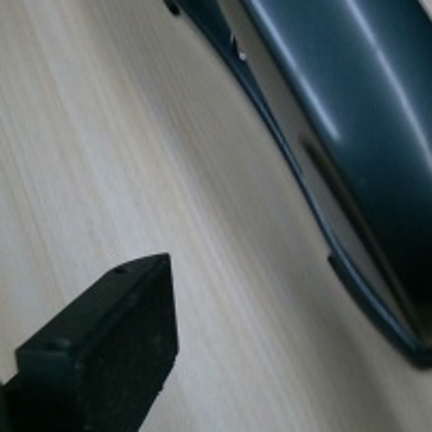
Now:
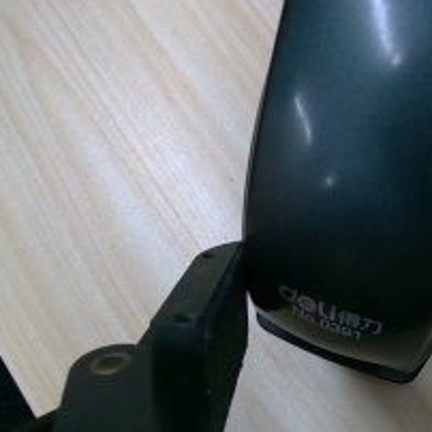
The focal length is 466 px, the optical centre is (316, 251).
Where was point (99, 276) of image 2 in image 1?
out of view
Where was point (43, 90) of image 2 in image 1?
out of view
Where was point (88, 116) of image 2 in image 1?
out of view
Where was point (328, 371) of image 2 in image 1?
hidden
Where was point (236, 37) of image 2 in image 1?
[124, 118]
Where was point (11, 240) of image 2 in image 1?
out of view
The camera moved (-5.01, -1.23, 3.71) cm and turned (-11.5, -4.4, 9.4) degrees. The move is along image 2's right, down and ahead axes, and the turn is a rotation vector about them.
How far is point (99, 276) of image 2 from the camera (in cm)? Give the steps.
Match in image 1: out of view, so can't triangulate
Depth by eye ≈ 14.9 cm
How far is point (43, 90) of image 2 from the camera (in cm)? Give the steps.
Match in image 1: out of view, so can't triangulate
Depth by eye ≈ 15.5 cm
